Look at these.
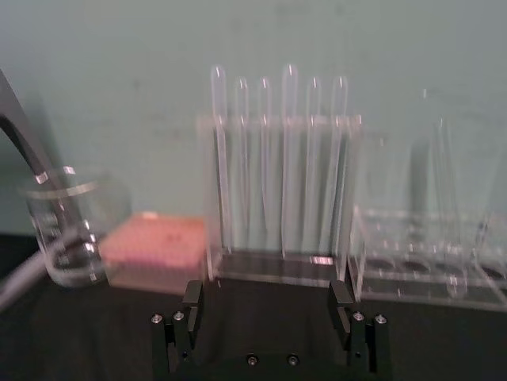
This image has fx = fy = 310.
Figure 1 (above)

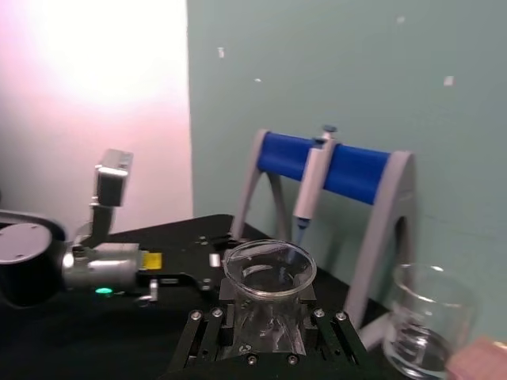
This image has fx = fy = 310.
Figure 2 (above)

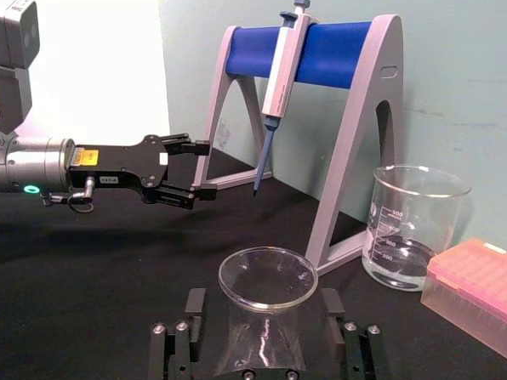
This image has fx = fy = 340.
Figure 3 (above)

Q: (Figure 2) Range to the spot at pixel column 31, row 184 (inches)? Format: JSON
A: {"estimate_in": 35.1}
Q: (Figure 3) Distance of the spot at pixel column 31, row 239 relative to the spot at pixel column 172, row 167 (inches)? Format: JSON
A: {"estimate_in": 12.6}
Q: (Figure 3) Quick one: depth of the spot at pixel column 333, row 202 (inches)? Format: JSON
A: {"estimate_in": 14.1}
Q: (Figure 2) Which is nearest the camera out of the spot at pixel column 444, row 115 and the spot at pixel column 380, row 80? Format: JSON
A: {"estimate": "spot at pixel column 444, row 115"}
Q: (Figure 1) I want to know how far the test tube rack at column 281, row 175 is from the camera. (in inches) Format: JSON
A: {"estimate_in": 14.5}
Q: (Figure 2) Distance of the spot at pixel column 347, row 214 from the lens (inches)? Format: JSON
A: {"estimate_in": 22.2}
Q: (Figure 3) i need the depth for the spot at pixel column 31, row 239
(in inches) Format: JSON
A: {"estimate_in": 17.2}
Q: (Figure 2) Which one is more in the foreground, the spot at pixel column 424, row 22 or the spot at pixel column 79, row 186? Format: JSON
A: {"estimate": "spot at pixel column 424, row 22"}
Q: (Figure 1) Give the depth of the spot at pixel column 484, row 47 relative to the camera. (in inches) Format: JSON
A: {"estimate_in": 11.6}
